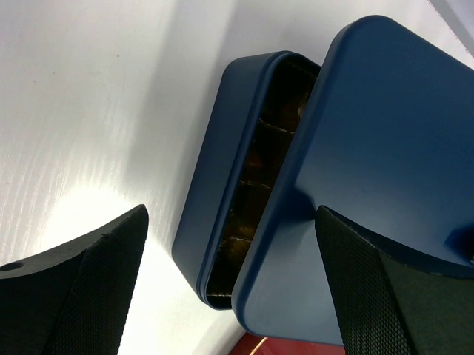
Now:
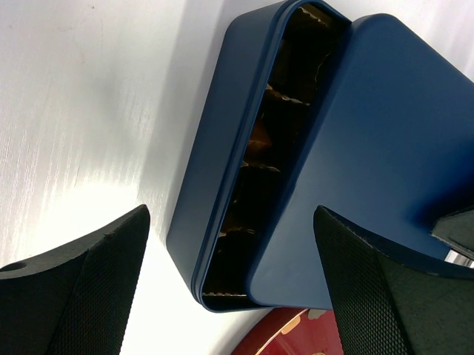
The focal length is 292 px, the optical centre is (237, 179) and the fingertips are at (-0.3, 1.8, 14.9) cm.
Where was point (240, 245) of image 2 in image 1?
[239, 251]
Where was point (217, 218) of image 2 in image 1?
[219, 228]
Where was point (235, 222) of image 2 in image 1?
[234, 232]
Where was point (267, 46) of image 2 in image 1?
[259, 89]
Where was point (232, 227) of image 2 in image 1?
[232, 236]
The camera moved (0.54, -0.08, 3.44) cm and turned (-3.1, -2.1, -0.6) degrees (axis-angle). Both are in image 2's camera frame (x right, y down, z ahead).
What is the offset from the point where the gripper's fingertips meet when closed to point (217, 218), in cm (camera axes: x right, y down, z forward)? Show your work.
Match in image 1: (219, 228)
Lens distortion: small
Without the rotation = (219, 228) rotated by (3.1, 2.1, 0.6) degrees = (229, 212)
Disparity in x = 229 - 217 = 12 px
Pixels from centre = 229 - 237 = -8 px
Depth = (focal length * move right - pixels from centre * move ahead) / disparity = (292 * 0.54 - (-8) * 3.44) / 12 = (157.68 - (-27.52)) / 12 = 185.2 / 12 = 15.4 cm
Right of the camera = (x - centre x) * depth / focal length = (217 - 237) * 15.4 / 292 = -1.1 cm
Down from the camera = (y - centre y) * depth / focal length = (218 - 179) * 15.4 / 292 = 2.1 cm
Offset = (right, down, depth) - fingertips = (-1.1, 2.1, 15.4) - (-0.3, 1.8, 14.9) = (-0.8, 0.3, 0.5) cm
Between the fingers? yes
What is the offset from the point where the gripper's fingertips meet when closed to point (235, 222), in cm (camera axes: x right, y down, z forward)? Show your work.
Match in image 1: (234, 232)
Lens distortion: small
Without the rotation = (234, 232) rotated by (3.1, 2.1, 0.6) degrees = (244, 216)
Disparity in x = 244 - 235 = 9 px, too small to triangulate
Depth ≈ 17.7 cm
Right of the camera = (x - centre x) * depth / focal length = (235 - 237) * 17.7 / 292 = -0.1 cm
Down from the camera = (y - centre y) * depth / focal length = (222 - 179) * 17.7 / 292 = 2.6 cm
Offset = (right, down, depth) - fingertips = (-0.1, 2.6, 17.7) - (-0.3, 1.8, 14.9) = (0.2, 0.8, 2.8) cm
Between the fingers? no
